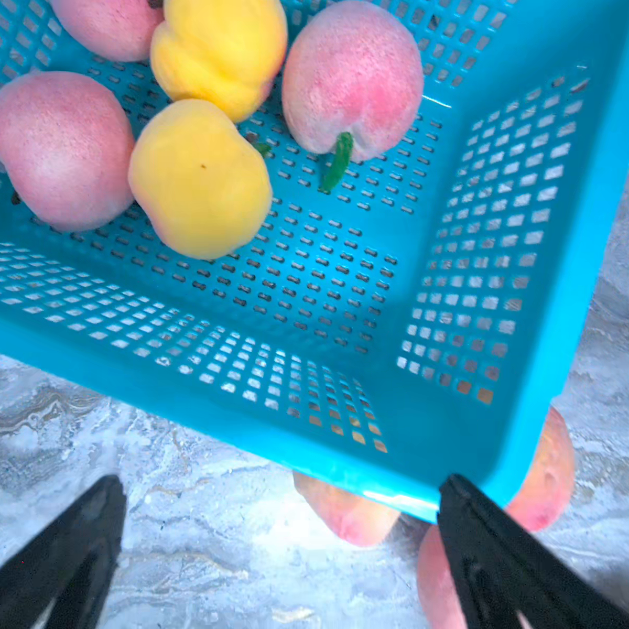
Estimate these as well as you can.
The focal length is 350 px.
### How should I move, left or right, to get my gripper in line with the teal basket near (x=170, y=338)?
left

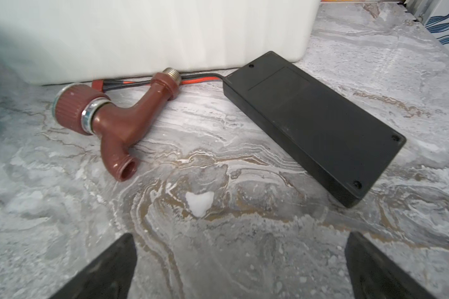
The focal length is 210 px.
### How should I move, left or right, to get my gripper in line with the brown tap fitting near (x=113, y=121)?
left

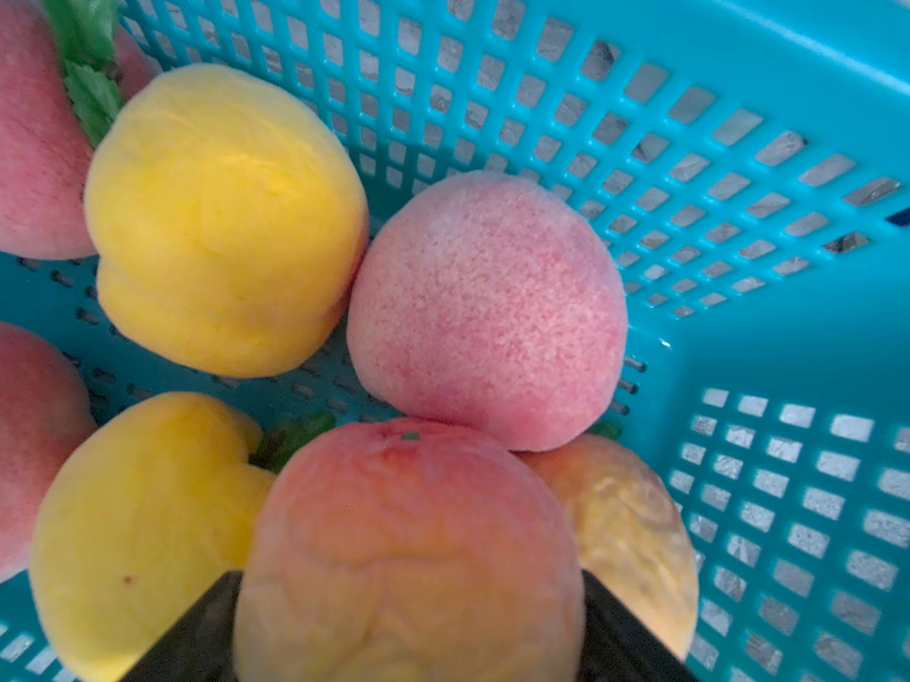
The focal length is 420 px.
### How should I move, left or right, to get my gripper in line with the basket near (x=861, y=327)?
right

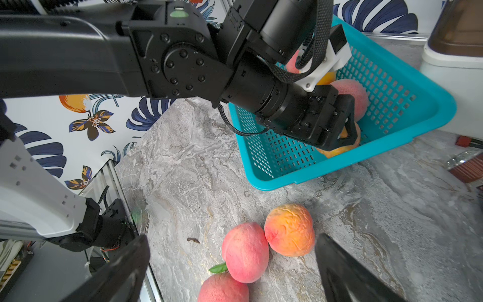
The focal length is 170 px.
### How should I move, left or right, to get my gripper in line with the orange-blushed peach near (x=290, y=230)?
right

